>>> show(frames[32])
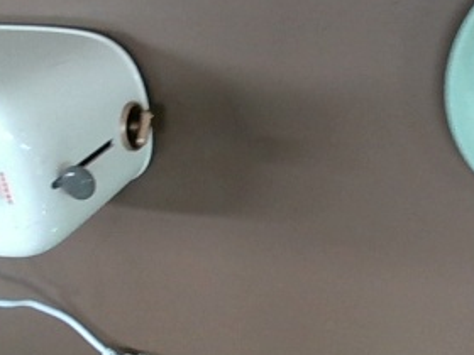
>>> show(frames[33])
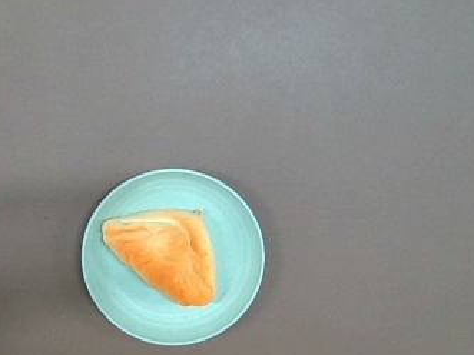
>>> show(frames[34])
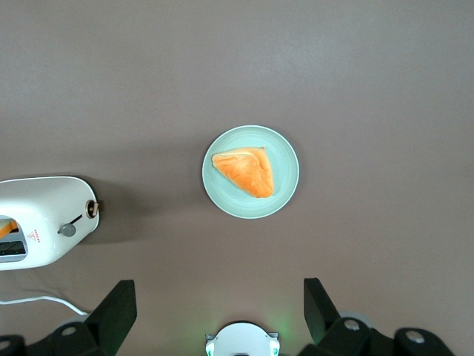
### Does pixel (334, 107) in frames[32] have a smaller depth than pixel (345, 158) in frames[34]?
Yes

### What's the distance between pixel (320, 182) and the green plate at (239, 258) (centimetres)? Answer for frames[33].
12.2 centimeters

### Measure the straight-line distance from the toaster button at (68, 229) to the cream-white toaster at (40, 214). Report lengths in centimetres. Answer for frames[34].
4.9 centimeters

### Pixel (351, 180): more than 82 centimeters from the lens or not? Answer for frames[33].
No

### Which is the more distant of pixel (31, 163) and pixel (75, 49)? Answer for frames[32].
Pixel (75, 49)

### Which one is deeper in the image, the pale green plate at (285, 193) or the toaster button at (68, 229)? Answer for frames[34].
The pale green plate

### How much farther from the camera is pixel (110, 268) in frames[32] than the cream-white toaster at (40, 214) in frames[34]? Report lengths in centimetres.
19.8 centimeters

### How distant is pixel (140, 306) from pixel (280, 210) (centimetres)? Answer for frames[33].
18.9 centimeters

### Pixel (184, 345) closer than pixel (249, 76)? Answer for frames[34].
No

